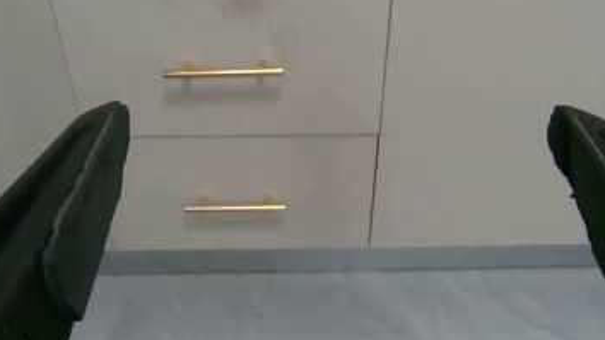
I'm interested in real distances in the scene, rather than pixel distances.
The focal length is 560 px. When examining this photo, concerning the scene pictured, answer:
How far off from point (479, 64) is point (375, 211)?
286mm

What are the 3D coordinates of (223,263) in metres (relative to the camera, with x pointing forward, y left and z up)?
(0.987, 0.139, -0.164)

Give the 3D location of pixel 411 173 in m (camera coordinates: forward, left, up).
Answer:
(0.851, -0.165, -0.004)

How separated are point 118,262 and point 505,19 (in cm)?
73.3

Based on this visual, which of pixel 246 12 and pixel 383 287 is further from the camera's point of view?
pixel 383 287

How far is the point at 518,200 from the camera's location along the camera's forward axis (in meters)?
0.897

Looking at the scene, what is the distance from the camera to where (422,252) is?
982 mm

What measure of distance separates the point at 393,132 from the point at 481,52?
0.163 m

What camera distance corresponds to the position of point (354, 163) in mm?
832

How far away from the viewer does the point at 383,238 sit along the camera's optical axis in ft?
3.069

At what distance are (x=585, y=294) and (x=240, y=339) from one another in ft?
1.920

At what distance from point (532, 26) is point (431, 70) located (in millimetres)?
140

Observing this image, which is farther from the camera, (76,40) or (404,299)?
(404,299)

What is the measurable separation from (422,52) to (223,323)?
0.534 metres

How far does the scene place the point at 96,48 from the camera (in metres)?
0.697

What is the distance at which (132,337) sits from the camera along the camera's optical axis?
2.992 feet

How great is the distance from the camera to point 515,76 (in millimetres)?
756

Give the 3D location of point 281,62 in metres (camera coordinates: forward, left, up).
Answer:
(0.723, 0.028, 0.141)

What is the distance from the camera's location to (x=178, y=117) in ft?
2.515

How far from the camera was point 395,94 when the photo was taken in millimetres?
763
